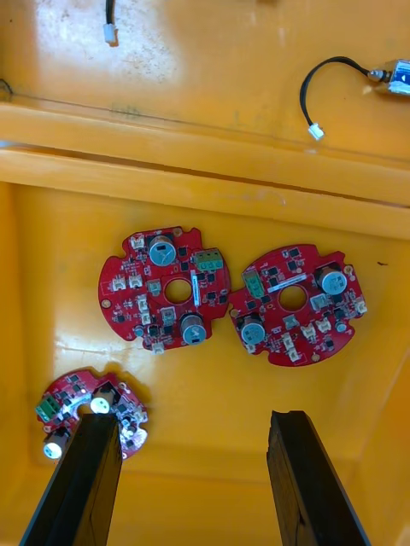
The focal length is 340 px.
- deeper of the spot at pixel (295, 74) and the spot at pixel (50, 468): spot at pixel (50, 468)
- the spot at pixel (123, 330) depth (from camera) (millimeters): 239
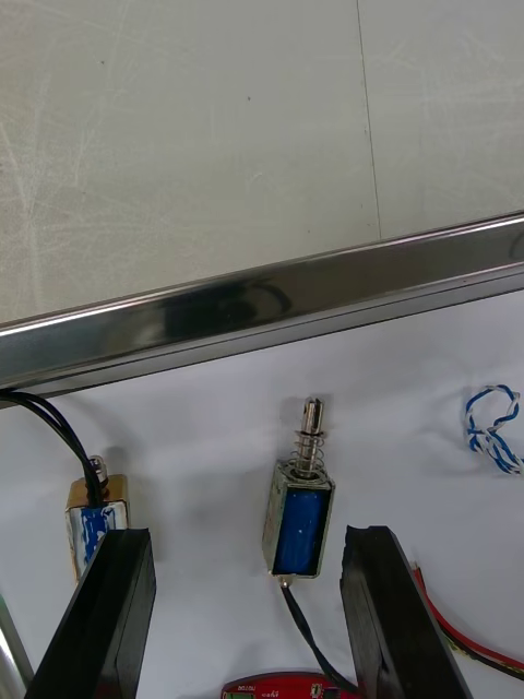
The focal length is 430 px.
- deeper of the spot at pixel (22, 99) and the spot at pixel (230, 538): spot at pixel (230, 538)
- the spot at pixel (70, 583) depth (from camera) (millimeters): 130
